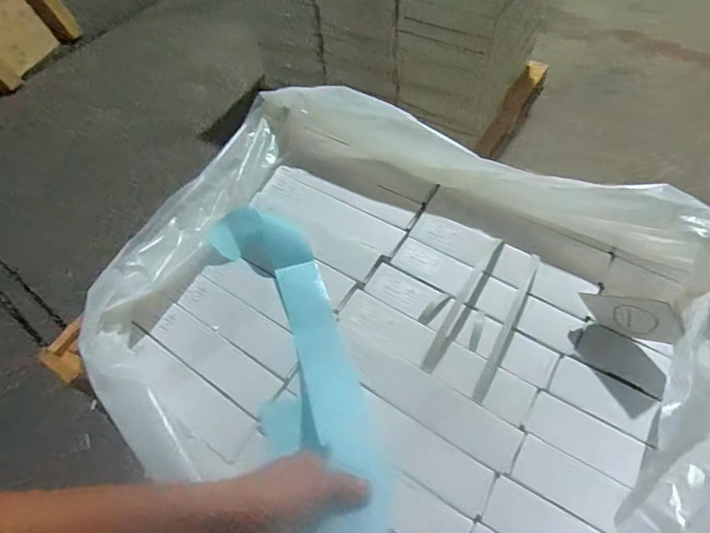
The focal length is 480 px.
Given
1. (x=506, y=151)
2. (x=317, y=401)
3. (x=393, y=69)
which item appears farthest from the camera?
(x=506, y=151)

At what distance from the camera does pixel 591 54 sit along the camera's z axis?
2329mm

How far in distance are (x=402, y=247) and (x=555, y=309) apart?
0.27 m

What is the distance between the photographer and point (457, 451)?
655 mm

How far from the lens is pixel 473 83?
1.66 metres

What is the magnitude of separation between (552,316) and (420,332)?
0.21 m

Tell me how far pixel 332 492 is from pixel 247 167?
688 millimetres

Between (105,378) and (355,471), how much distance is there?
36.1 cm

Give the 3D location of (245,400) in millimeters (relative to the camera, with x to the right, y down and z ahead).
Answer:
(-166, 202, 720)

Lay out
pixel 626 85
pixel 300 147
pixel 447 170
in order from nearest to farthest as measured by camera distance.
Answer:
pixel 447 170
pixel 300 147
pixel 626 85

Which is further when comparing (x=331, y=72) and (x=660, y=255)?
(x=331, y=72)

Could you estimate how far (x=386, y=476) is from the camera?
2.109ft

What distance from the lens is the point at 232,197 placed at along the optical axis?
921 millimetres

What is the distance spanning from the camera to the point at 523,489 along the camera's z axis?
62.2 centimetres

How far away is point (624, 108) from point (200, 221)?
2.33 metres

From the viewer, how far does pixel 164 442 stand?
0.62 metres

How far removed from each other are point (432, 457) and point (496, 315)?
0.24 meters

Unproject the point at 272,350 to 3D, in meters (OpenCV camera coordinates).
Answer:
(-0.131, 0.134, 0.759)

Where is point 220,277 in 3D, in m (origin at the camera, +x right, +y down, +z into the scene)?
(-0.235, 0.020, 0.832)

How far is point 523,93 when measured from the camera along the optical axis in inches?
77.62

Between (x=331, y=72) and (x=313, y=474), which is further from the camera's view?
(x=331, y=72)

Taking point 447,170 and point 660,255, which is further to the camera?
point 447,170

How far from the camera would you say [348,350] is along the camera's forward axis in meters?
0.74
